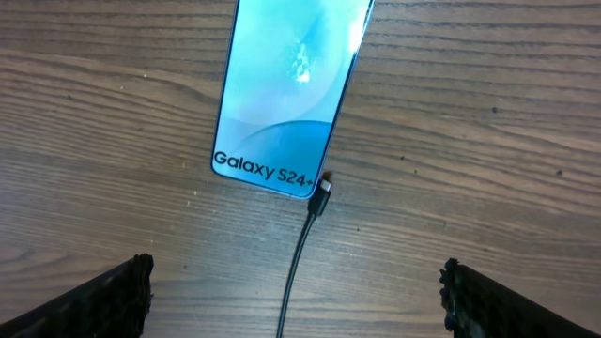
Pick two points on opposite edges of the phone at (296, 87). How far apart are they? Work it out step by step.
True size ≈ 7.4 cm
Edges: (226, 66), (342, 101)
Size in pixels = sqrt((342 - 226)^2 + (101 - 66)^2) = 121 px
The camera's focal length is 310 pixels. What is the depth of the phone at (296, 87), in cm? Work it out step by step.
Distance from the camera = focal length * true size / size in pixels = 310 * 7.4 / 121 = 19.0 cm
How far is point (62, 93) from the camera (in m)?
0.207
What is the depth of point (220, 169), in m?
0.212
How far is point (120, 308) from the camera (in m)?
0.081
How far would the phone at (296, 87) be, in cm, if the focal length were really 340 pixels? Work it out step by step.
Distance from the camera = focal length * true size / size in pixels = 340 * 7.4 / 121 = 20.8 cm
